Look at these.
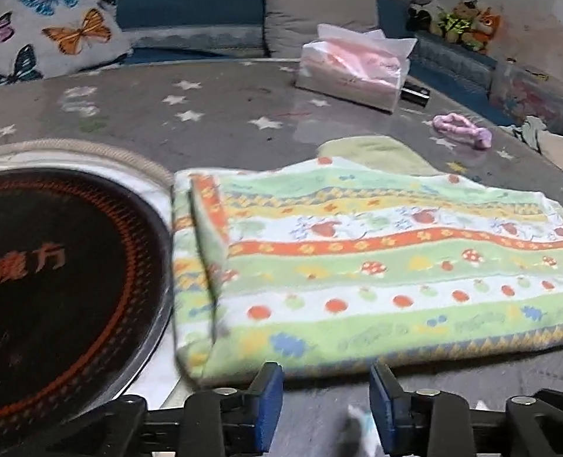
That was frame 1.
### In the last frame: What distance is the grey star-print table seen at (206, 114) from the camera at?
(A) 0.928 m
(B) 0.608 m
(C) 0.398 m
(C)

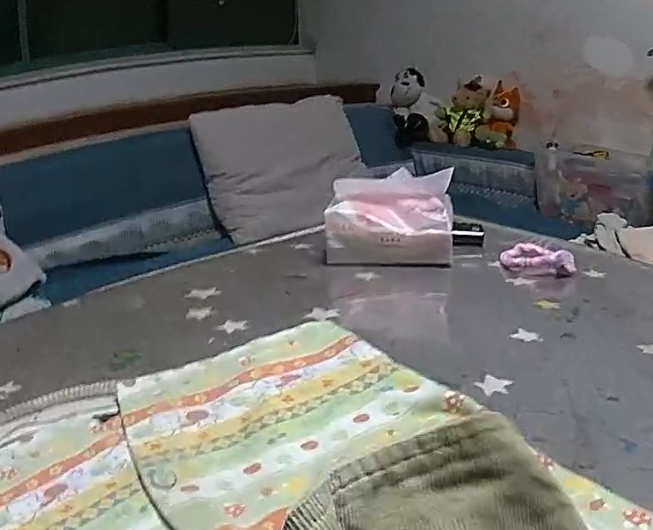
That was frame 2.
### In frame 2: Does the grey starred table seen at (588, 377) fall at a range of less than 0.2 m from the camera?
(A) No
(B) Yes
(A)

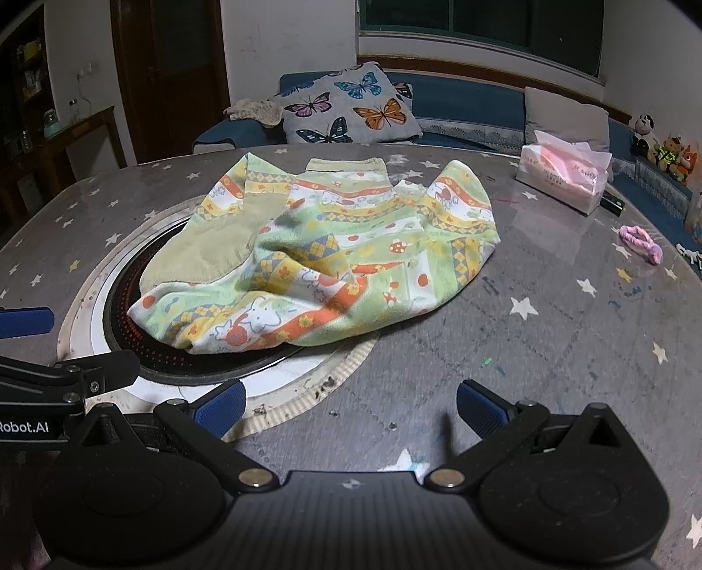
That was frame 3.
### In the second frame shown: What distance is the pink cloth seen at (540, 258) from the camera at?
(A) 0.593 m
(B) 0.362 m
(A)

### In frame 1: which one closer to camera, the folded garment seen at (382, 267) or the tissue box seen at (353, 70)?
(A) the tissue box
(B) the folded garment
(B)

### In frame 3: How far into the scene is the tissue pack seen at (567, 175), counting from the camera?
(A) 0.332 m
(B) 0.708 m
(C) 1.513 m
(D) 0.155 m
(A)

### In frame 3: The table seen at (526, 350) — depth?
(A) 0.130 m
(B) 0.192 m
(B)

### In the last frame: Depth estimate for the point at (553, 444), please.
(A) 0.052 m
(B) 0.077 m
(B)

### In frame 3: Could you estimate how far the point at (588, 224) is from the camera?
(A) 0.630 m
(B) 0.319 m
(B)

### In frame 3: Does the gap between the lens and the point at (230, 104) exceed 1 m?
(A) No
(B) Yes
(B)

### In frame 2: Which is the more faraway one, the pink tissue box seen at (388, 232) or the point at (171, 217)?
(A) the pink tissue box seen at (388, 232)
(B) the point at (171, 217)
(B)

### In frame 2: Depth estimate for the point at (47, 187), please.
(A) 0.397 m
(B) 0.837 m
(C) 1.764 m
(C)

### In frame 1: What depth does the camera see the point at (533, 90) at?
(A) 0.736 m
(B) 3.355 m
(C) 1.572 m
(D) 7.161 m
(C)

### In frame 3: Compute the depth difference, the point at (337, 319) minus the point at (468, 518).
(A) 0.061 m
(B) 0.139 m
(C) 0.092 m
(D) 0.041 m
(B)

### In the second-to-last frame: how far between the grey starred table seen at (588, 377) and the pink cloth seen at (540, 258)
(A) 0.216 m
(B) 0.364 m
(A)

